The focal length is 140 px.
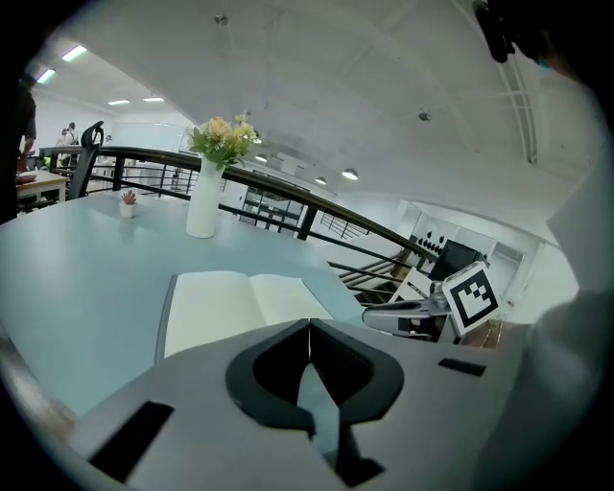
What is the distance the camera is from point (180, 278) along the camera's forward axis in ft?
0.724

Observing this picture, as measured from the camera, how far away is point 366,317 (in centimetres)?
20.5

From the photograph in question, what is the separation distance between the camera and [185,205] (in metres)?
0.633

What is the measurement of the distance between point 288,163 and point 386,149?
408.6 centimetres

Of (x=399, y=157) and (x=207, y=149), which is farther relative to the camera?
(x=399, y=157)

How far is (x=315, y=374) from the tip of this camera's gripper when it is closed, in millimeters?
158

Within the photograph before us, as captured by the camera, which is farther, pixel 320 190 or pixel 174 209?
pixel 320 190

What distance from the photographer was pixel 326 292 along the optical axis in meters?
0.415

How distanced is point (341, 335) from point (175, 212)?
756 millimetres

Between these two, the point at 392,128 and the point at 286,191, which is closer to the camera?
the point at 286,191

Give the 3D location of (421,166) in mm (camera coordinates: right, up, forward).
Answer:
(2895, 2028, 2810)

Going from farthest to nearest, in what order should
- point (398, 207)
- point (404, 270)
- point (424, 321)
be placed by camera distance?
point (398, 207)
point (404, 270)
point (424, 321)

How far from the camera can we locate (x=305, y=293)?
0.363 metres

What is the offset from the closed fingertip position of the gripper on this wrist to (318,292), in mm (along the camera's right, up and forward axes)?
(27, -78, 293)

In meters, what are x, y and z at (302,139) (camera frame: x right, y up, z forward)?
(-0.144, 3.684, 4.307)

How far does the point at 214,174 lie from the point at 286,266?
1.189 ft

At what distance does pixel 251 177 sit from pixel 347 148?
14.268 feet

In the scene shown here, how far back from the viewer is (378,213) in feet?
15.906

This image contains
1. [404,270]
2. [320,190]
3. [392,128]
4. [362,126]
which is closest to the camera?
[392,128]

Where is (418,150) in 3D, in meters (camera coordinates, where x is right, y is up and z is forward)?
(2.594, 2.243, 2.487)

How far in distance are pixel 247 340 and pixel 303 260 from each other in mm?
515

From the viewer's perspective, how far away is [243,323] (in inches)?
8.05

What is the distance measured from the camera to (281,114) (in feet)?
11.208

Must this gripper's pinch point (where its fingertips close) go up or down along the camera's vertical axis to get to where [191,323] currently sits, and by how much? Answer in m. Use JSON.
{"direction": "down", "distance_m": 0.058}

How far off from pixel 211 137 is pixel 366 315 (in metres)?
0.511

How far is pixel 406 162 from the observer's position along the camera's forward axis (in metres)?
3.047

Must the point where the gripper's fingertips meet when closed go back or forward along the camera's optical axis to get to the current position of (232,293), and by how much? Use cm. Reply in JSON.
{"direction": "forward", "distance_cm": 14.1}
